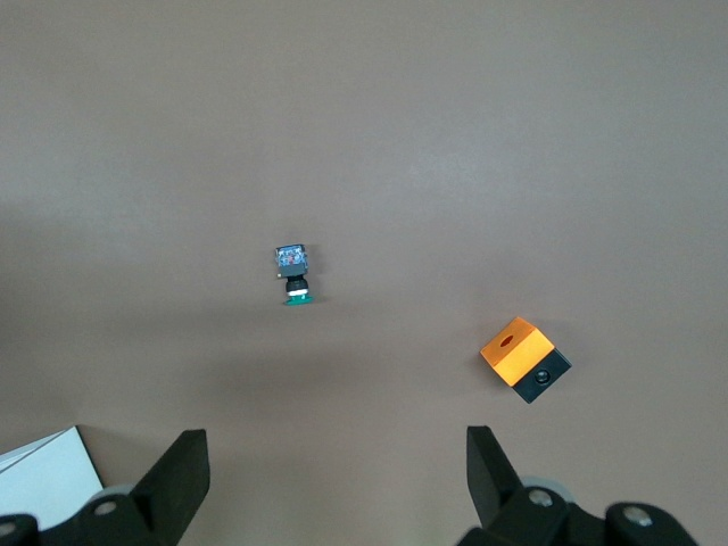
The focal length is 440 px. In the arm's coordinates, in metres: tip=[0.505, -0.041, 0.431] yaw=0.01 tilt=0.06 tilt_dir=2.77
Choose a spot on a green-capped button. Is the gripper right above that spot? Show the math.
Green-capped button: pixel (295, 274)
Spot straight below the gripper: (373, 288)
Offset right in the image ≈ -0.102 m
Offset up in the image ≈ 0.023 m
Image right, in the arm's axes = (cos(yaw), sin(yaw)) = (cos(0.01), sin(0.01)) = (1.000, 0.010)
Image up, in the arm's axes = (-sin(yaw), cos(yaw)) = (-0.010, 1.000)
Move = offset right × image right + offset up × image up = -0.102 × (1.000, 0.010) + 0.023 × (-0.010, 1.000) = (-0.102, 0.022) m
Goal = tip + move = (0.505, -0.041) + (-0.102, 0.022) = (0.403, -0.019) m
Length of the move = √((-0.102)² + 0.022²) = 0.104 m
Lined up (within 0.02 m)? 0.104 ≥ 0.02, so no
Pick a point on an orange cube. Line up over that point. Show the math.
Orange cube: pixel (523, 356)
Spot straight below the gripper: (373, 288)
Offset right in the image ≈ 0.182 m
Offset up in the image ≈ -0.074 m
Image right, in the arm's axes = (cos(yaw), sin(yaw)) = (cos(0.01), sin(0.01)) = (1.000, 0.010)
Image up, in the arm's axes = (-sin(yaw), cos(yaw)) = (-0.010, 1.000)
Move = offset right × image right + offset up × image up = 0.182 × (1.000, 0.010) + (-0.074) × (-0.010, 1.000) = (0.183, -0.072) m
Goal = tip + move = (0.505, -0.041) + (0.183, -0.072) = (0.688, -0.113) m
Length of the move = √(0.183² + (-0.072)²) = 0.197 m
Lined up before moving (within 0.02 m)? 0.197 ≥ 0.02, so no
